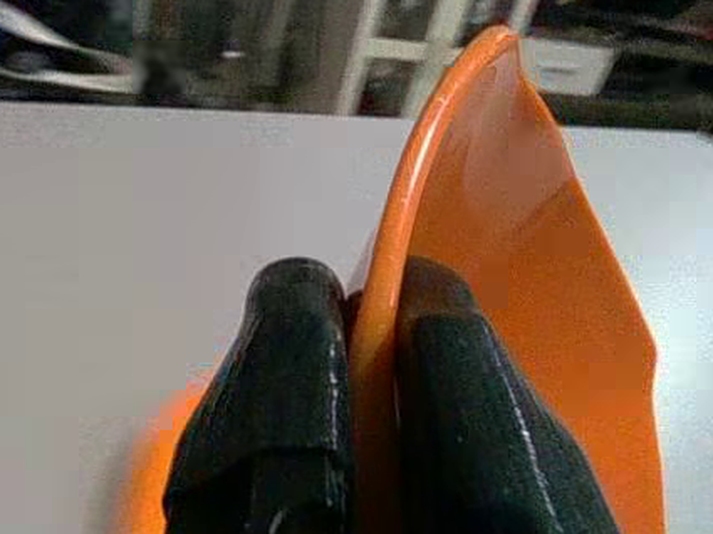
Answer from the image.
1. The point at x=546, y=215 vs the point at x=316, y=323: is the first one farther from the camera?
Yes
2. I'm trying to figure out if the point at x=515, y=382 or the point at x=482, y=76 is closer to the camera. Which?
The point at x=515, y=382
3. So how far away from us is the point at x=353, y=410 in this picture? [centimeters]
7.5 cm
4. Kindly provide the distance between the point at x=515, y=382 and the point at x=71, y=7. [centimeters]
94.4 cm
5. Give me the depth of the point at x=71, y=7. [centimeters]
85.2 cm
